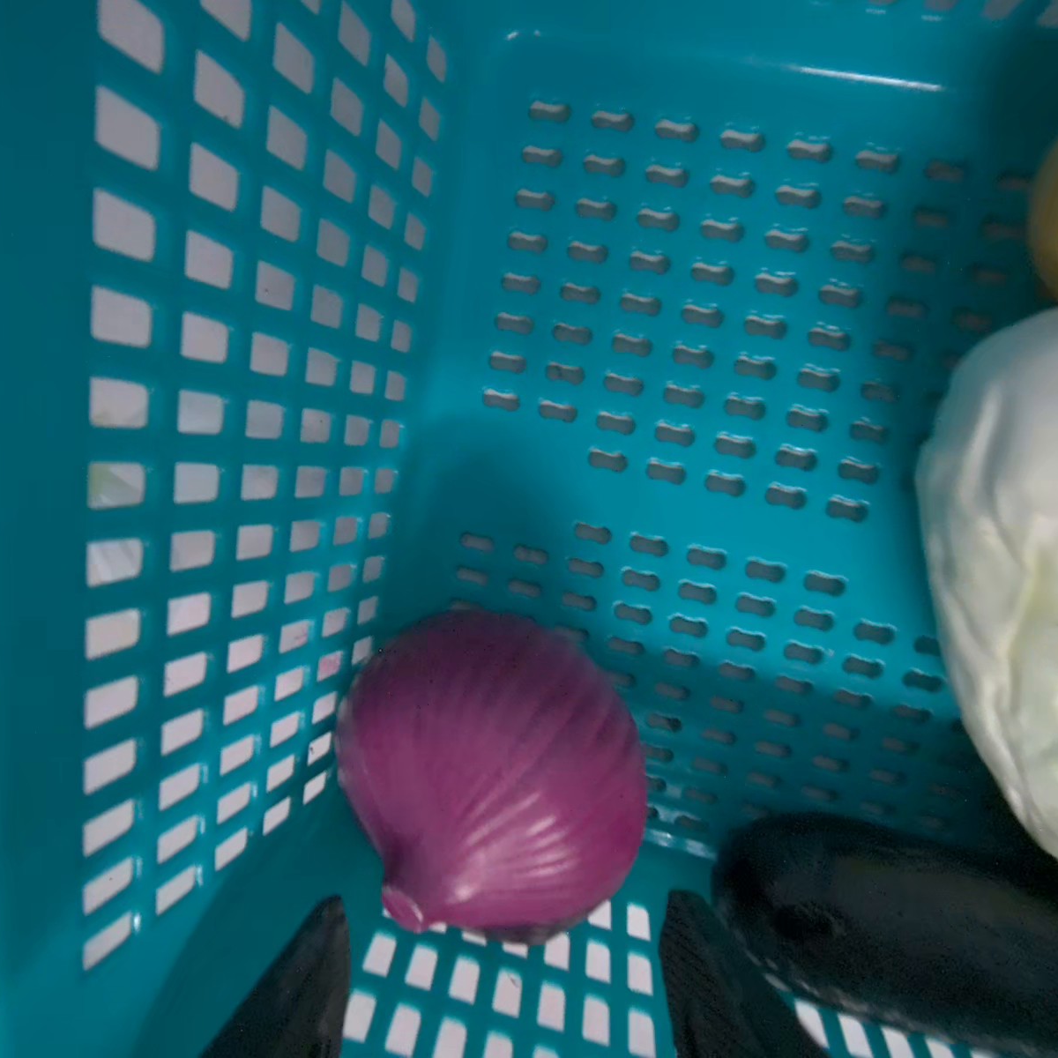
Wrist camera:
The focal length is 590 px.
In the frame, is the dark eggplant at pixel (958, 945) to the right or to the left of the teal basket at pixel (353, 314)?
right

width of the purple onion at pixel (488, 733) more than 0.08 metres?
no

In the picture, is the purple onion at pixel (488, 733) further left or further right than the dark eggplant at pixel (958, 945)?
left

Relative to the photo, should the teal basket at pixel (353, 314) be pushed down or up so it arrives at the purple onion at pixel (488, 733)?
down

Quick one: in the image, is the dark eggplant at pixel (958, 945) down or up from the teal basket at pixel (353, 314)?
down

